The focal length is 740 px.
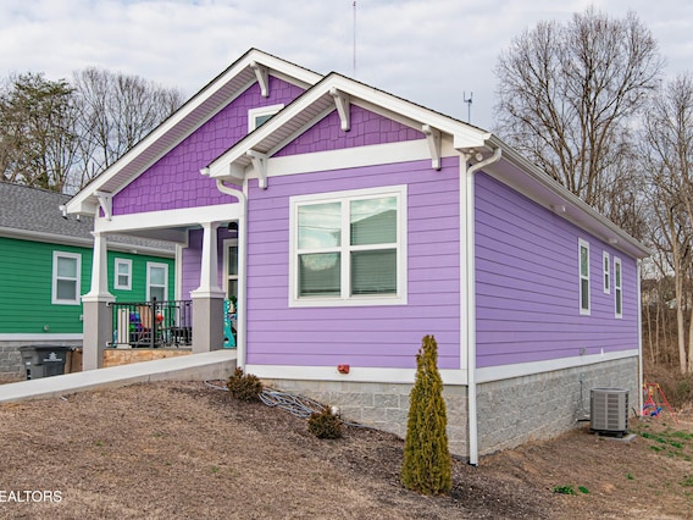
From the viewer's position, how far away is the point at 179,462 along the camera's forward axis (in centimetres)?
643

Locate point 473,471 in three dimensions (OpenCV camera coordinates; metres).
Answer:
(1.42, 2.37, 8.24)

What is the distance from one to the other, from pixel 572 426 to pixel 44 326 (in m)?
12.2

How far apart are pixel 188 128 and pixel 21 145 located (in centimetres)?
2195

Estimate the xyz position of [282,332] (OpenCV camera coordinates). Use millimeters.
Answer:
(-846, 959, 9732)

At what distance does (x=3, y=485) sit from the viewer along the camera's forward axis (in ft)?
17.2

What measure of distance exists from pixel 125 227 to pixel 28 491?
303 inches

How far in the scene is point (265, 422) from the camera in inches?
329

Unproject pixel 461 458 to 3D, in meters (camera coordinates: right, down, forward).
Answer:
(1.33, 2.29, 8.50)

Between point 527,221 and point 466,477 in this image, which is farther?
point 527,221

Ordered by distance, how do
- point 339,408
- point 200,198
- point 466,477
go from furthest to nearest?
point 200,198 → point 339,408 → point 466,477

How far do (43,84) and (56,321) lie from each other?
1827 cm

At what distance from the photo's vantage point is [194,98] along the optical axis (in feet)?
38.4

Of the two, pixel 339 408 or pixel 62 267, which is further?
pixel 62 267

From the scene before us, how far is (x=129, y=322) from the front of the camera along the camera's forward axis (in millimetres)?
13682

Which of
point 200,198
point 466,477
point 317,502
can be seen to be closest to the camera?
point 317,502

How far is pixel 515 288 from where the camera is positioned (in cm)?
1019

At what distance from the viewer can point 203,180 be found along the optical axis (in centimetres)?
1175

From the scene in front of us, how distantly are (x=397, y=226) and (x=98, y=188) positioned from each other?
5916mm

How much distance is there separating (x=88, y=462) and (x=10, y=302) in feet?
40.0

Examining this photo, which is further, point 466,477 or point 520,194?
point 520,194

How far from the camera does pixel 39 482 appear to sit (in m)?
5.40

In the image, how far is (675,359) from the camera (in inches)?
1133
